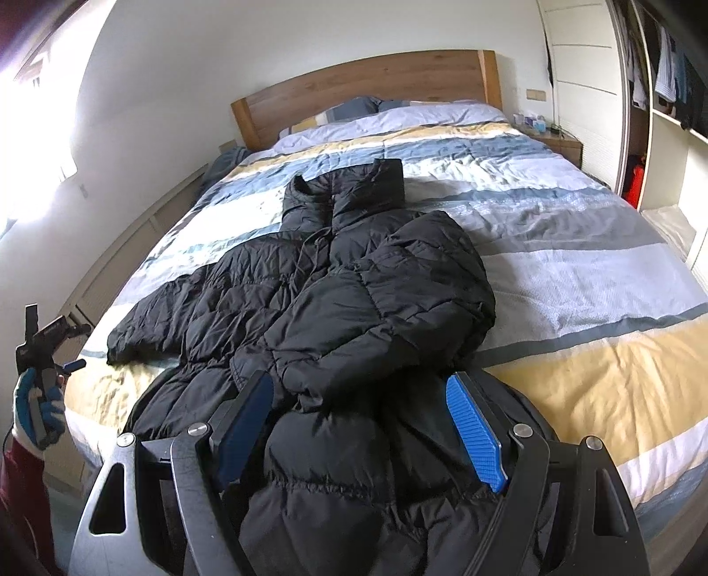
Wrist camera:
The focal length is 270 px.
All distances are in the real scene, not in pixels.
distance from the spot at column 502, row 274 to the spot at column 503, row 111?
178.6 cm
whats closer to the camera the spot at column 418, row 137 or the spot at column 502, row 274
The spot at column 502, row 274
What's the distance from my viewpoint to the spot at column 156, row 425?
26.7 cm
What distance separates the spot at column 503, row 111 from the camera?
136.4 cm
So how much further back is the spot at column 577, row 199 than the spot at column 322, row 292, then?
15.5 cm
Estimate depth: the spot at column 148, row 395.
31.4 cm
